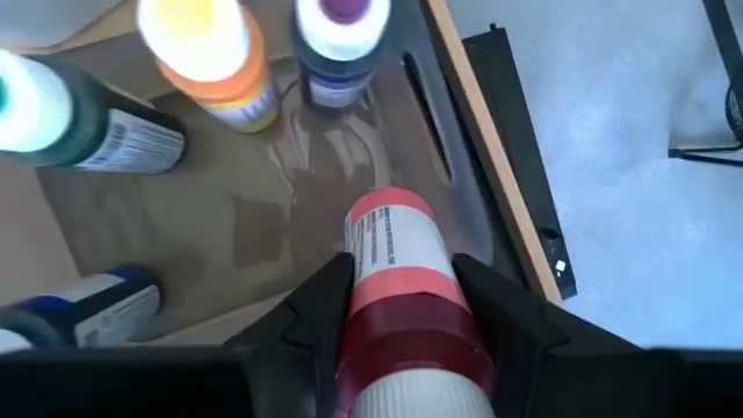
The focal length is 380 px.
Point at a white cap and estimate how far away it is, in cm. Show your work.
Pixel: (37, 110)
Edges: (36, 62), (36, 150)
Size in the image = 150 - 62 = 88 px
Physical size ≈ 2.5 cm
Depth = focal length * physical size / size in the image = 380 * 2.5 / 88 = 10.8 cm
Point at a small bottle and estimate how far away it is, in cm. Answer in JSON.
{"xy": [76, 125], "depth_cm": 11.3}
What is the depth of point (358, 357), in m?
0.068
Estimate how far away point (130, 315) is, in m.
0.171
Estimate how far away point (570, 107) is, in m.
1.091
